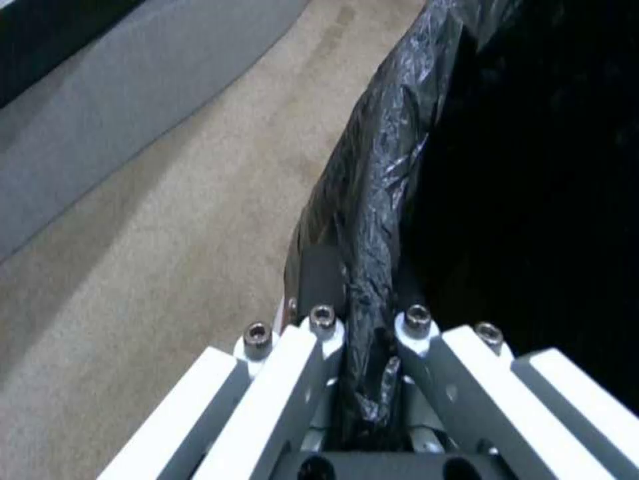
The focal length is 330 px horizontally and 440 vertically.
Looking through the camera, point (146, 78) is about 0.532 m away.
Comparing point (210, 46) with point (321, 95), the object at greater depth is point (321, 95).
From the viewpoint of this photo, point (206, 61) is 0.626 m away.
The camera is separated from point (146, 115) by 0.564 m.
Point (7, 265) has a depth from the camera of 0.467 m.
The camera sees point (188, 269) at a depth of 0.512 m.
